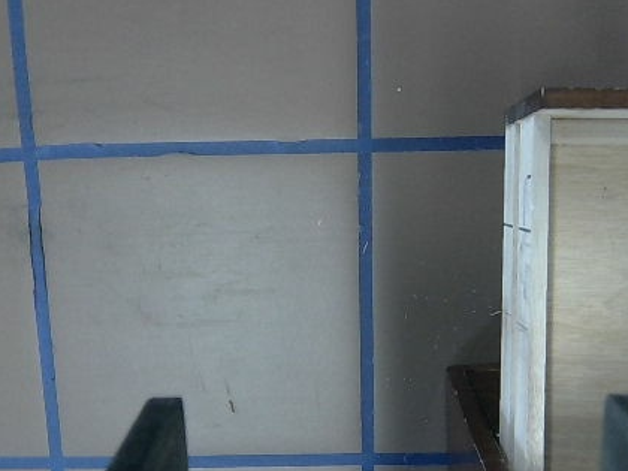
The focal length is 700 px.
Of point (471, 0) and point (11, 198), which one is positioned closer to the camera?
point (471, 0)

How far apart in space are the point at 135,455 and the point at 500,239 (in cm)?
40.7

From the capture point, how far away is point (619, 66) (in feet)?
1.540

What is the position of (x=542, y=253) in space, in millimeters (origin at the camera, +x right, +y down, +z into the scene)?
(109, 9, 330)

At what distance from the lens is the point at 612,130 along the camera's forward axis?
0.334 m

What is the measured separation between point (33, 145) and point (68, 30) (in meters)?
0.083

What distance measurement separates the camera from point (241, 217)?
1.636ft

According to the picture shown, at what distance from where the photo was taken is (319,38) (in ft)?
1.564

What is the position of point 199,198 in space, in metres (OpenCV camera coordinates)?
(-0.081, -0.026, 0.498)

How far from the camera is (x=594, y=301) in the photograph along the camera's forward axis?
0.367m

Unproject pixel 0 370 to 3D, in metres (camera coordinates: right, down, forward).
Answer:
(-0.230, 0.099, 0.525)

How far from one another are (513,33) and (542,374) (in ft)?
0.801

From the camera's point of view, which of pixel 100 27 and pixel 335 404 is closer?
pixel 100 27

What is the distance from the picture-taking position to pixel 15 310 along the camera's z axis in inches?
20.38

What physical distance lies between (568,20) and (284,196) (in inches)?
8.99

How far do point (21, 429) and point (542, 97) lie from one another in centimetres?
44.2

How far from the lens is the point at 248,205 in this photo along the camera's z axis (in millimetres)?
497

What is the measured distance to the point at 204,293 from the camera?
508mm

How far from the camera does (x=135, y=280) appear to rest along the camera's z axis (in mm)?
509

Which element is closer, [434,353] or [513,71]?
[513,71]

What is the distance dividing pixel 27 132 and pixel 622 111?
1.274ft
